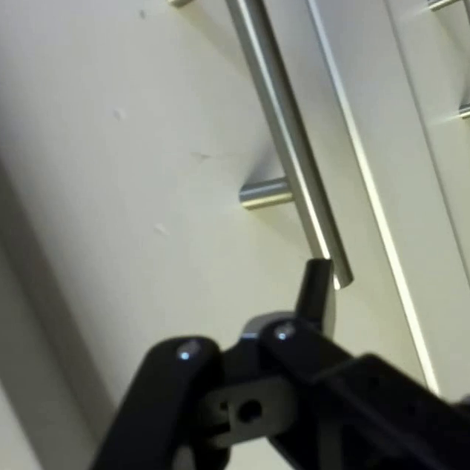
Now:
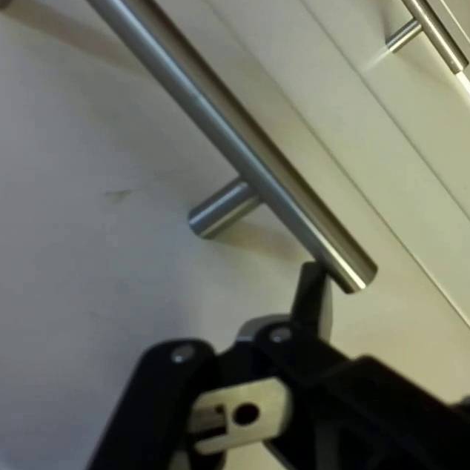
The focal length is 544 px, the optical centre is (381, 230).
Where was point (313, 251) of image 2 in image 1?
moved
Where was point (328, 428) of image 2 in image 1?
on the gripper
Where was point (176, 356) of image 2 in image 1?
on the gripper
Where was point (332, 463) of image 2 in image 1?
on the gripper
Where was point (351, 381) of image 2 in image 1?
on the gripper
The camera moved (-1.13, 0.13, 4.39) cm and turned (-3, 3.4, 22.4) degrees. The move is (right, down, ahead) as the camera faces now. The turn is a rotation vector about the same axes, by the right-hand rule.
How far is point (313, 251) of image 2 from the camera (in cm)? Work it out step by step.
Same point in image 1: it moved, so can't triangulate
Estimated depth ≈ 14.9 cm
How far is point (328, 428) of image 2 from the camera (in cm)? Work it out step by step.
Same point in image 1: it moves with the camera, so can't triangulate
Estimated depth ≈ 9.4 cm
